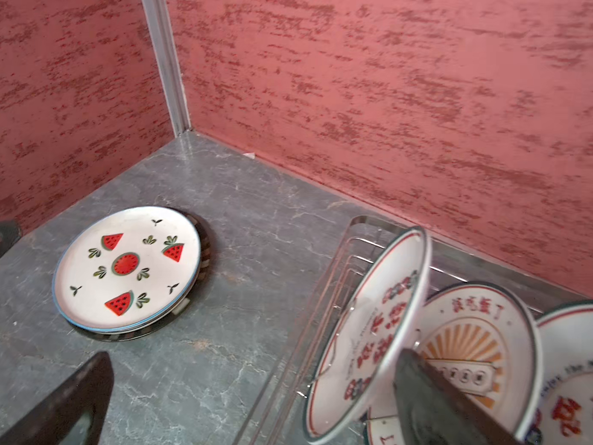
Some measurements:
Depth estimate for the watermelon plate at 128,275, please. 38.7cm
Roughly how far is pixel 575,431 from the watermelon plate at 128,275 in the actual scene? 47.1cm
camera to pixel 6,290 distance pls 38.4cm
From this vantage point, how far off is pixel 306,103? 52.0cm
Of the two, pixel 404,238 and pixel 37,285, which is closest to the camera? pixel 404,238
